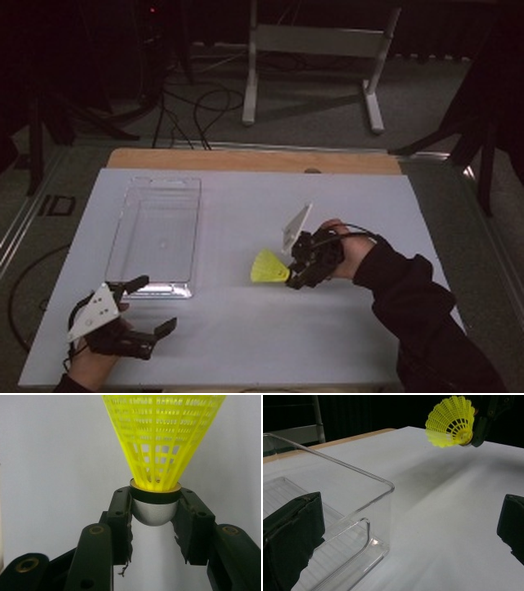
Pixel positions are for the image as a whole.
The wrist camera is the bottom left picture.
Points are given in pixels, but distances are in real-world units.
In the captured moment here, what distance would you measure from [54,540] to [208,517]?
0.553 ft

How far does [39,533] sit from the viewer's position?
0.19 meters

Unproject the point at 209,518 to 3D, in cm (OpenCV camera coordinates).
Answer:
(3.2, 1.0, 7.1)

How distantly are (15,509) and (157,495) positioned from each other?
0.18 m

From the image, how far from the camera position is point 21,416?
0.665ft

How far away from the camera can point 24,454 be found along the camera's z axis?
0.20 meters

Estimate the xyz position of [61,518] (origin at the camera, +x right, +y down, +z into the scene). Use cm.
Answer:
(-7.3, 2.7, 19.0)

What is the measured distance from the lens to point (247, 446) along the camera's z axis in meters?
0.17

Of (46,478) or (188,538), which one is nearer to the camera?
(188,538)

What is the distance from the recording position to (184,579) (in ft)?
0.56

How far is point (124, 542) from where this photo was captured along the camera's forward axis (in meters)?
0.07

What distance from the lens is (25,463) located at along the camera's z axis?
19.9 centimetres

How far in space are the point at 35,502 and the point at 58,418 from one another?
9.6cm

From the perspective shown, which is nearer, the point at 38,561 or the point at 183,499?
the point at 38,561

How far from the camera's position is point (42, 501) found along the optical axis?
19.4 centimetres

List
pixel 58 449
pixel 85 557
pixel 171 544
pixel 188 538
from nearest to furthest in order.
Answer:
1. pixel 85 557
2. pixel 188 538
3. pixel 171 544
4. pixel 58 449

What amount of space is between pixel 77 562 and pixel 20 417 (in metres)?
0.21

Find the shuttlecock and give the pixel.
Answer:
[162,440]
